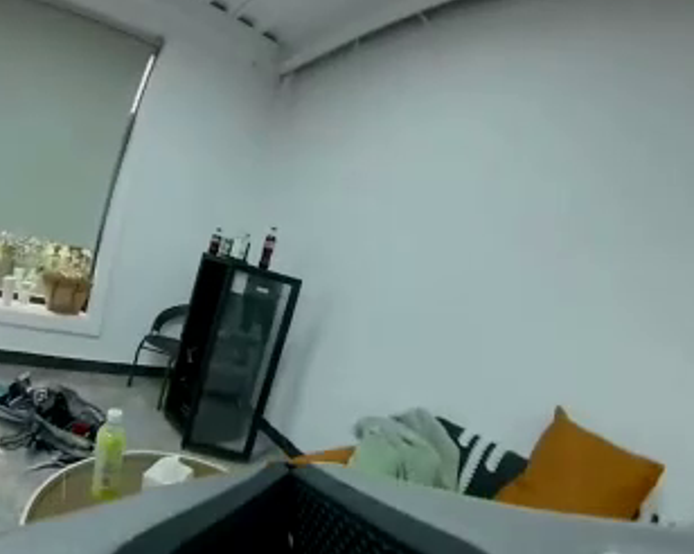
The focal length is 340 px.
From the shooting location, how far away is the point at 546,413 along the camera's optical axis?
108.2cm

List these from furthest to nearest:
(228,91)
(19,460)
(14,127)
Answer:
(228,91) → (14,127) → (19,460)

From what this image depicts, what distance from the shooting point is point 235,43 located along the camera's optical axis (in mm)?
2416

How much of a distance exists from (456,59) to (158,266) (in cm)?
234.7

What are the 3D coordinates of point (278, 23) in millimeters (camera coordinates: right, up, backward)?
(-484, 2070, -2380)

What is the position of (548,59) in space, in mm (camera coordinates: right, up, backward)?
(939, 977, -1334)

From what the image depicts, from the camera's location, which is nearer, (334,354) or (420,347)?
(420,347)

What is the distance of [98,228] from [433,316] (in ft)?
7.502

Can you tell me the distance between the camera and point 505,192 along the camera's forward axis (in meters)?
1.387

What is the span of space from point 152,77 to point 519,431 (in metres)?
3.034

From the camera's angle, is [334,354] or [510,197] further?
[334,354]

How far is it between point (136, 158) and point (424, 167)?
76.13 inches

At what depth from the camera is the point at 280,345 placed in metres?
1.714

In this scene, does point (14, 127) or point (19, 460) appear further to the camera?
point (14, 127)

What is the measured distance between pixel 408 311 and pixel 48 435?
1751mm

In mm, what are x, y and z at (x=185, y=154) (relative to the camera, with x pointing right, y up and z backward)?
(-1195, 957, -2324)

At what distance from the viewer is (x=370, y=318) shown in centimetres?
171.1

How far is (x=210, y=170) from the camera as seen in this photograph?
8.105ft

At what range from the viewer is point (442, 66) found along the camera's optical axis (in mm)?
1741

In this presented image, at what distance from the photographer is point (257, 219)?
268.3 cm

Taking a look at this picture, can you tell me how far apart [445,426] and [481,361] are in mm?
292

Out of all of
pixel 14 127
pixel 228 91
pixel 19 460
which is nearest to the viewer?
pixel 19 460

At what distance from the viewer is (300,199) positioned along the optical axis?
7.650 ft
